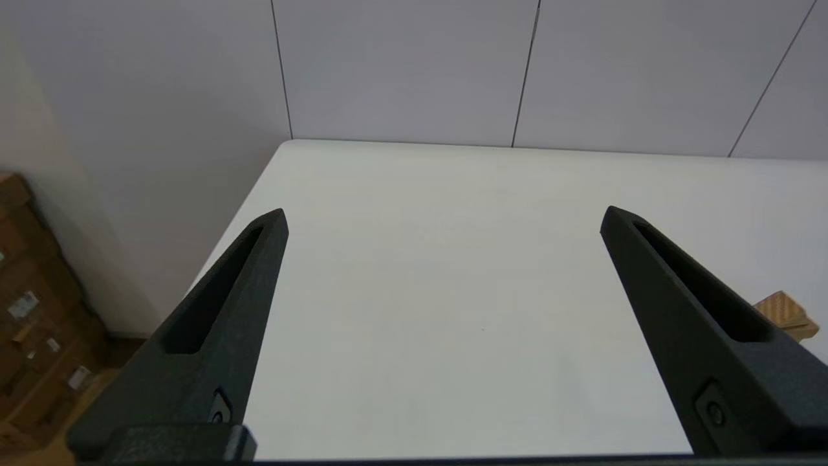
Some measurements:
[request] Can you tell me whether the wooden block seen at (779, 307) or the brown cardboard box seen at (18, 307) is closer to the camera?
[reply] wooden block
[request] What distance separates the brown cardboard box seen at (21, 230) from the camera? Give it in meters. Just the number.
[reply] 0.885
